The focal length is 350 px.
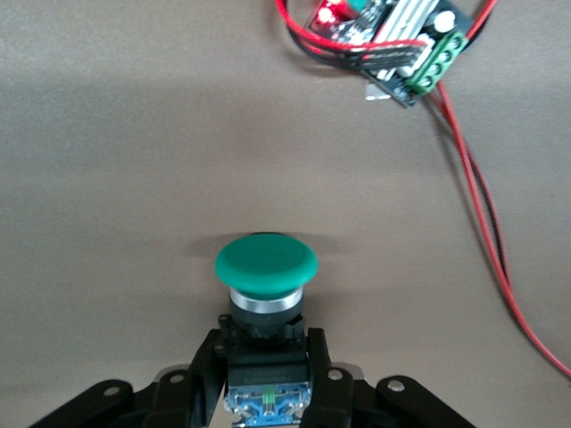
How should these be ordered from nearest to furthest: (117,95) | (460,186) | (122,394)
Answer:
(122,394) → (117,95) → (460,186)

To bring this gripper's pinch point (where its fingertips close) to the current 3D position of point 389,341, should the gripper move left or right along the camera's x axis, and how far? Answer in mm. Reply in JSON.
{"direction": "right", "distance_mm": 61}

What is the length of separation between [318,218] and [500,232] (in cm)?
8.5

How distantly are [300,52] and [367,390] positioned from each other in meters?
0.121

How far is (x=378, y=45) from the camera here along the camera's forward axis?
4.57 inches

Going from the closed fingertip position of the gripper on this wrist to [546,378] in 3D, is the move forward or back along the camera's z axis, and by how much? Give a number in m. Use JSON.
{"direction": "forward", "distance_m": 0.025}

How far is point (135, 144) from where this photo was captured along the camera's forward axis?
133mm

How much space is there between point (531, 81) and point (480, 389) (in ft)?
0.519

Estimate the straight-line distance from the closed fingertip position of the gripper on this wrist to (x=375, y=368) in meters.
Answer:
0.060

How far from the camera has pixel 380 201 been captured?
14.8cm

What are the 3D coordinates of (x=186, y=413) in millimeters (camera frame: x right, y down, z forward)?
(-27, 52, 91)

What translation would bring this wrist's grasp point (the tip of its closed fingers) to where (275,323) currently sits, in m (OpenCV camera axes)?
(0.005, -0.021, -0.029)

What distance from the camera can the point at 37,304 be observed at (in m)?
0.152

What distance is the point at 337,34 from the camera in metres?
0.119

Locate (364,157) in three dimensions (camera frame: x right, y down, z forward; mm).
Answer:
(31, -25, 141)

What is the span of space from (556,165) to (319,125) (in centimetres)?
10.6

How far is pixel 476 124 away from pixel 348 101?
0.179 feet

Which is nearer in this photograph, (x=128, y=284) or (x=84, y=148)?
(x=84, y=148)

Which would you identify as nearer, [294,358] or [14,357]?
[294,358]

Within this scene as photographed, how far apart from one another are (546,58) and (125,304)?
0.203 m

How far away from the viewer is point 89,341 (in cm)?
16.0

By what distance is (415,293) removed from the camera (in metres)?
0.165

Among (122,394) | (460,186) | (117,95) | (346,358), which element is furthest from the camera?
(346,358)

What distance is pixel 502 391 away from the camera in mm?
191

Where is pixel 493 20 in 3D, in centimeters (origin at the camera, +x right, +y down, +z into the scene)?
(7.7, -7.4, 12.8)

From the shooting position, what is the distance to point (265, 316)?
0.133 m
